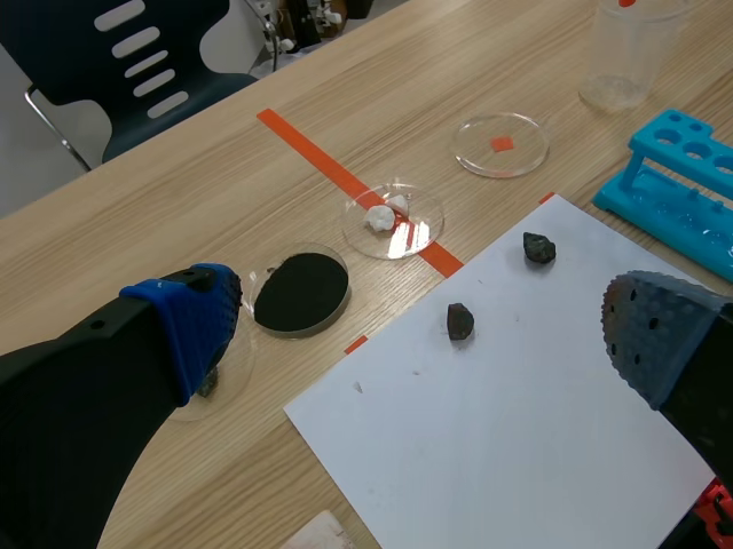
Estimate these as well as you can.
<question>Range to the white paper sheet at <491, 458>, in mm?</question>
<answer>285mm.</answer>
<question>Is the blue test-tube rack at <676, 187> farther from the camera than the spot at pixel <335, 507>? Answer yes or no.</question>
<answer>Yes.</answer>
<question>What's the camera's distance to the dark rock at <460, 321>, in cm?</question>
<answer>32.4cm.</answer>
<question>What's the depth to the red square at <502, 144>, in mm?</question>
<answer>446mm.</answer>
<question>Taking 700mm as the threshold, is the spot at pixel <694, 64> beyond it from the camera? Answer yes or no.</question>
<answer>No.</answer>
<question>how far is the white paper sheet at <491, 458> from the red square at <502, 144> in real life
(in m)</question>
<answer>0.302m.</answer>
